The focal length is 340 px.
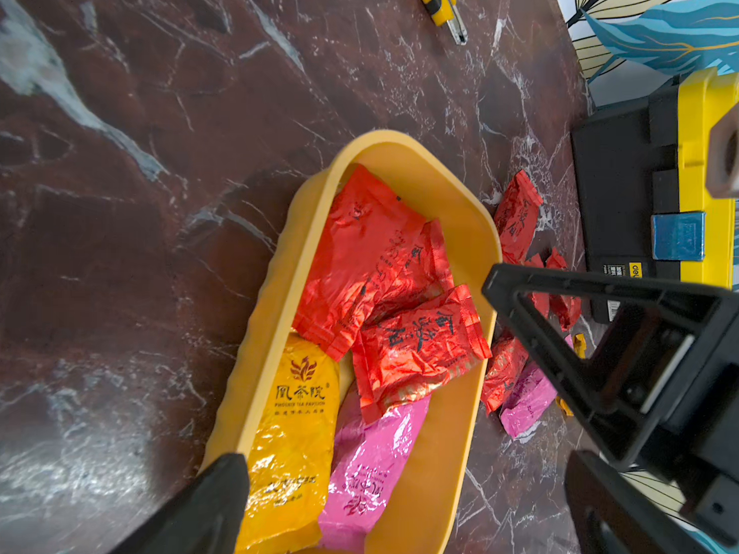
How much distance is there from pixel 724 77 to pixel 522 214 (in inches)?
13.88

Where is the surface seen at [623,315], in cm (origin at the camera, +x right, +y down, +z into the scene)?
(11.0, 1.6, 13.5)

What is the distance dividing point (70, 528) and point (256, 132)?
0.195 metres

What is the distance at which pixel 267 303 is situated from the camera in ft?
0.542

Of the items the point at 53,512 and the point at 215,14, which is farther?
the point at 215,14

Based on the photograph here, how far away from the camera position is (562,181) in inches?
18.57

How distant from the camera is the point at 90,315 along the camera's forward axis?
0.161 meters

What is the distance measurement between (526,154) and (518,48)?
112mm

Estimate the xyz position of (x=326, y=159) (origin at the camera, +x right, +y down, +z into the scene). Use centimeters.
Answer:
(-2.7, -7.3, 22.9)

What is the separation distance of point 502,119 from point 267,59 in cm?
26.5

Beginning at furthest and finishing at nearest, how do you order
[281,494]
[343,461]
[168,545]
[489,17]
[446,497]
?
1. [489,17]
2. [446,497]
3. [343,461]
4. [281,494]
5. [168,545]

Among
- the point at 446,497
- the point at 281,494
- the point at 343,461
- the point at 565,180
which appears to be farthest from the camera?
the point at 565,180

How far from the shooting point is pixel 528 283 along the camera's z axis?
0.138 meters

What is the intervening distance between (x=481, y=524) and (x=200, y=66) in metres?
0.461

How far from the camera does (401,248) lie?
7.90 inches

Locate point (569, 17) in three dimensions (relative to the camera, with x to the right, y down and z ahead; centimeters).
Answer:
(29.9, -36.2, 47.0)

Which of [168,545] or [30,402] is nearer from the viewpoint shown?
[168,545]

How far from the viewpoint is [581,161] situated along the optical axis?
485 mm

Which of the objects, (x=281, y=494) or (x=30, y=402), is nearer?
(x=30, y=402)

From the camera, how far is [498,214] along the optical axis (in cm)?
35.4

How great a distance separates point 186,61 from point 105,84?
0.122 ft

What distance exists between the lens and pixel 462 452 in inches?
9.29

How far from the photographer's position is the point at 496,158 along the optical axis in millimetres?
358
